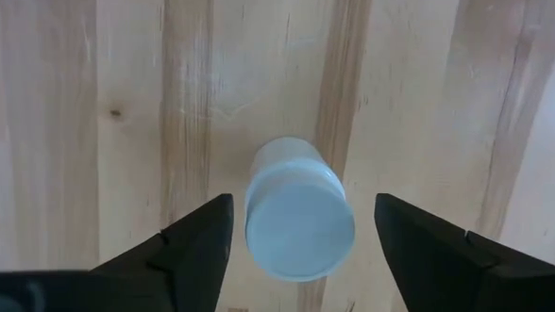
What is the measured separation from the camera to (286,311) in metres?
0.186

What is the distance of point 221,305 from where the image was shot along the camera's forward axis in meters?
0.184

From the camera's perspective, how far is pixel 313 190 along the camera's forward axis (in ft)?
0.305

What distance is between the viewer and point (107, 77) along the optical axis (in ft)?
0.506

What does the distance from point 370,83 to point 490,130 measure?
7.3 cm

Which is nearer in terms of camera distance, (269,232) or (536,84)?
(269,232)

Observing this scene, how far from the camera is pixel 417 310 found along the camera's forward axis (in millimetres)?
86

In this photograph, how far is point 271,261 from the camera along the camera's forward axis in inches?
3.85

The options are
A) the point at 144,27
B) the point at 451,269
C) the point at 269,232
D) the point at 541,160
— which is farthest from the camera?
the point at 541,160

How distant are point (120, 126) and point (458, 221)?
0.195 metres

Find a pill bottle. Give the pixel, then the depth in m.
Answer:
[297,220], 0.095 m

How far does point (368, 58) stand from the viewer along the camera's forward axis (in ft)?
0.512

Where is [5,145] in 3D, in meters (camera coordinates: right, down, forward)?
(-0.141, -0.005, 0.160)

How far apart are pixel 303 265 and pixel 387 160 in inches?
3.63

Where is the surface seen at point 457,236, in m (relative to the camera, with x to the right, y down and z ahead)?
(0.044, 0.020, 0.074)

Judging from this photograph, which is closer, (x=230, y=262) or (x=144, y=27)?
(x=144, y=27)

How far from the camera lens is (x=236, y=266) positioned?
0.178m

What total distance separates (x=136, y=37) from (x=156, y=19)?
1.3 centimetres
